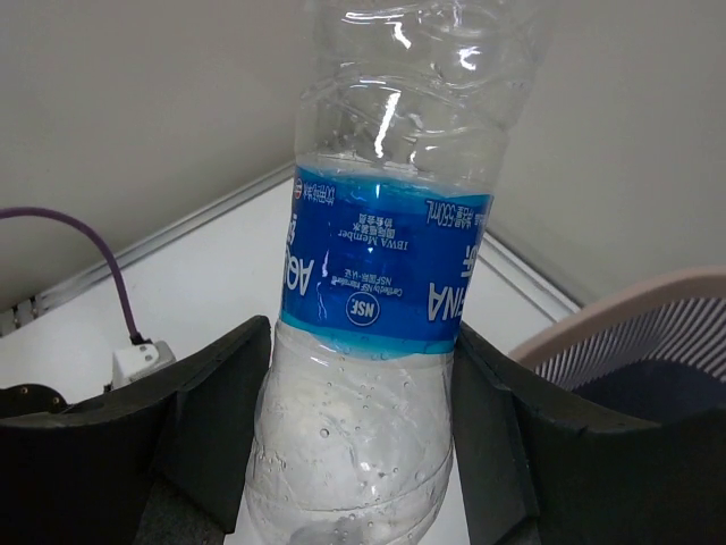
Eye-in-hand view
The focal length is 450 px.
From the viewpoint of this photo, the spot at (573, 220) is 0.54 meters away.
Along the camera's viewing axis, the spot at (516, 203) is 0.62 meters out.
Relative to the camera, the spot at (340, 217) sits at a depth of 0.10 meters.
The range from the camera to the spot at (275, 82) is 0.80 meters.
From the lens, the spot at (499, 315) is about 0.62 meters away.
The distance from the camera to the spot at (250, 444) comes out to 0.12 meters.
